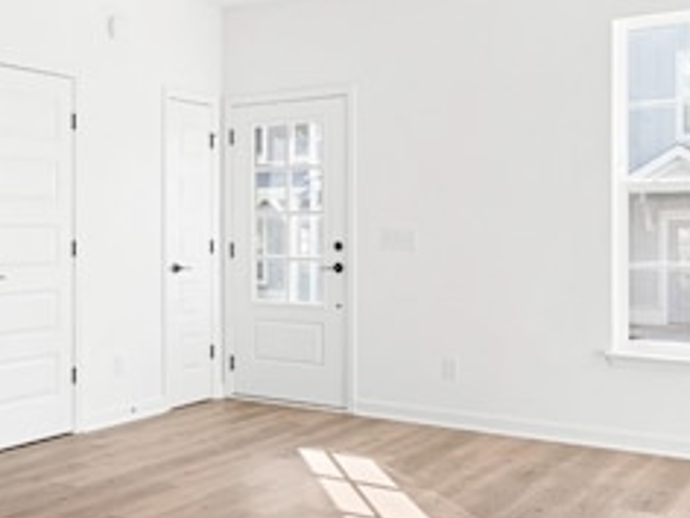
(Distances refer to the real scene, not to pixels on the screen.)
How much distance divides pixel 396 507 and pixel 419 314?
6.84ft

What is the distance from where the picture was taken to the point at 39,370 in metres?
5.44

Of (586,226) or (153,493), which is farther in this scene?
(586,226)

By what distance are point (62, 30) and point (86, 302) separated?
67.0 inches

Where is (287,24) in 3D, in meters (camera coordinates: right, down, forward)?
(-0.43, -1.70, 6.77)

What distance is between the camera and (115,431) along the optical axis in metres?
5.80

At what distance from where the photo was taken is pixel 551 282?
5.88 meters

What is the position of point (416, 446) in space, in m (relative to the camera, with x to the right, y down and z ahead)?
(0.40, 1.11, 5.68)

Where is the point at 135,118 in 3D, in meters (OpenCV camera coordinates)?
(-1.42, -0.95, 6.19)

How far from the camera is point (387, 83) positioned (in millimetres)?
6404

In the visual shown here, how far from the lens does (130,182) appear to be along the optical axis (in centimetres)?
614

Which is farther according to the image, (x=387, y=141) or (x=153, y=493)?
(x=387, y=141)

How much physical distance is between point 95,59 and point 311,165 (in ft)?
5.70

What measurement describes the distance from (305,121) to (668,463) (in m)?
3.23

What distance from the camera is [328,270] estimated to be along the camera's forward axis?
6.68 metres

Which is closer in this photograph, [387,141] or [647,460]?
[647,460]

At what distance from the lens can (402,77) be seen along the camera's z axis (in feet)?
20.8

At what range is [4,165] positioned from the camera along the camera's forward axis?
520 cm

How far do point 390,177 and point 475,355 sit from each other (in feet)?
4.31

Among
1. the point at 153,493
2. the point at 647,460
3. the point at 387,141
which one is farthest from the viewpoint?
the point at 387,141

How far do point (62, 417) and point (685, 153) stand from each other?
13.0ft

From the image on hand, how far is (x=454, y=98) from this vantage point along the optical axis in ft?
20.3

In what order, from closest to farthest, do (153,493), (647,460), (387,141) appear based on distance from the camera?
(153,493), (647,460), (387,141)
